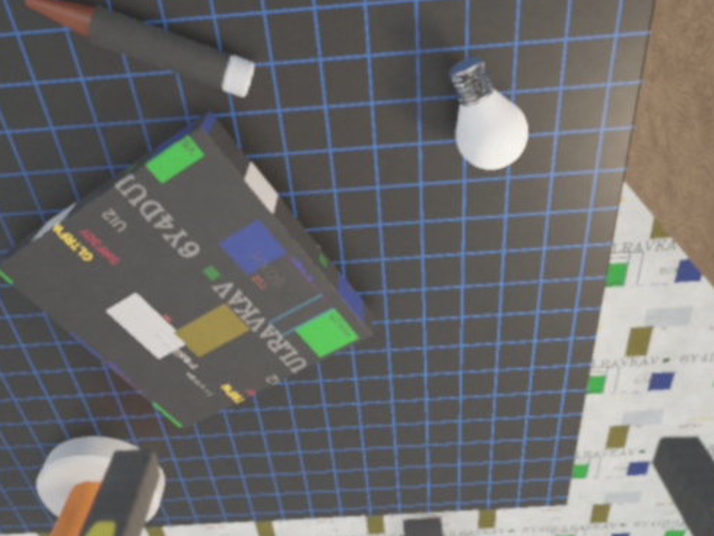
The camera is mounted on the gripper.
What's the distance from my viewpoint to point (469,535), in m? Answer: 1.83 m
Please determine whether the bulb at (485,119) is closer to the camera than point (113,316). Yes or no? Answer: Yes
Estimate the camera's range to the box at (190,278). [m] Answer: 0.35 m
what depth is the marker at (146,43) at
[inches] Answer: 11 in
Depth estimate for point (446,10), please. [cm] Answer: 29 cm
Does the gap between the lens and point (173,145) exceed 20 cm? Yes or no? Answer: Yes
